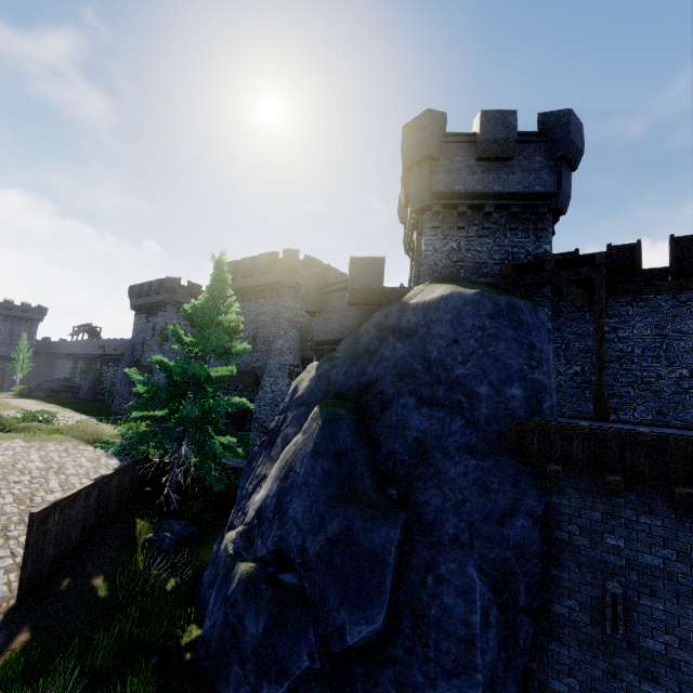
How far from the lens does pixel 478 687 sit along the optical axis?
650 centimetres

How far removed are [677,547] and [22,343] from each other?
86.6 meters

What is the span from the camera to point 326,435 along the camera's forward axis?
363 inches

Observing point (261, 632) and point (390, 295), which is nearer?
point (261, 632)

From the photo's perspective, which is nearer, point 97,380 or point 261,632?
point 261,632

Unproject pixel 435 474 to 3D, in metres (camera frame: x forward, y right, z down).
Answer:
(8.34, 2.15, 3.09)

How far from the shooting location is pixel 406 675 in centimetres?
675

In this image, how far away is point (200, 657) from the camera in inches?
311

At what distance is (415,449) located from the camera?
8.84 metres

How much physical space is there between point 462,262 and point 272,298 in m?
20.6

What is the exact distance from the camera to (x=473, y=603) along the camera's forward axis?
7070 millimetres

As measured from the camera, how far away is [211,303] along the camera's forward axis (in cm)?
1442

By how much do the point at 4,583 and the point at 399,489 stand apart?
31.5 ft

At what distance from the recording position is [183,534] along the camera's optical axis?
12625mm

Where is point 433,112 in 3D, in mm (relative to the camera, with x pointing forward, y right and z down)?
(13625, 3428, -9218)

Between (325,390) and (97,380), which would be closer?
(325,390)

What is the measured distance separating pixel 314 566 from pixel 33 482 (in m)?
11.4

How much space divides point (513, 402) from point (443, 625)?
5.10 m

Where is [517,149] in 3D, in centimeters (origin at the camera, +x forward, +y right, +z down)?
(1354, 666, -768)

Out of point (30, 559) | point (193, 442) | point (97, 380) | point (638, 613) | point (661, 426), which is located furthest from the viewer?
point (97, 380)

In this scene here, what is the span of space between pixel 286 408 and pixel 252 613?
627 cm

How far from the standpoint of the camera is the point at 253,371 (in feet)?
101

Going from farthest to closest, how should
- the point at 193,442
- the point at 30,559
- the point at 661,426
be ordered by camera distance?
the point at 193,442 > the point at 661,426 > the point at 30,559
